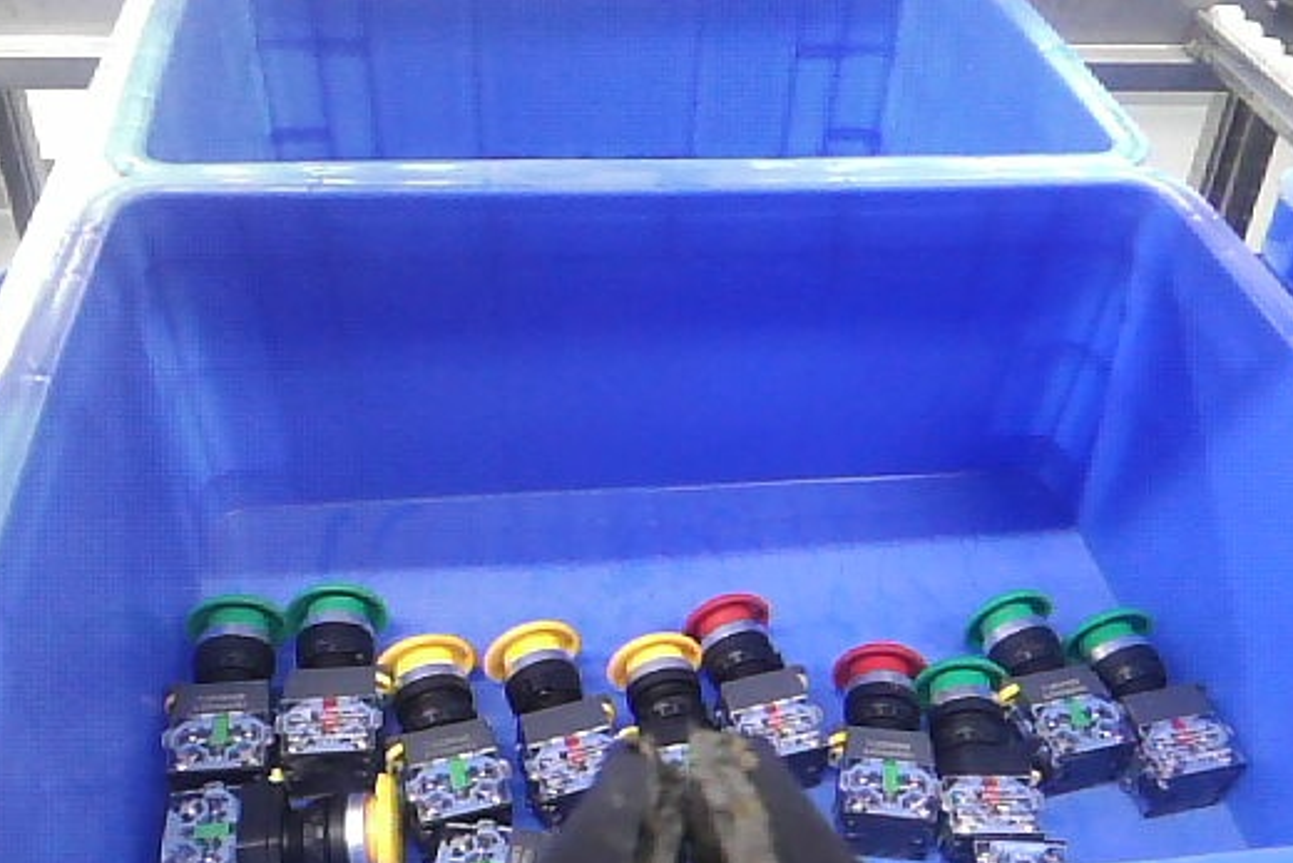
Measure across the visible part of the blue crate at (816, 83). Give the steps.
Real size: about 42.7 cm
Edges: (128, 89), (1102, 89)
Size in pixels = 1102 - 128 = 974 px
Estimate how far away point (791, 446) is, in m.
0.576
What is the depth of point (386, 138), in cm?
77.8
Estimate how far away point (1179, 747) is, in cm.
45.8
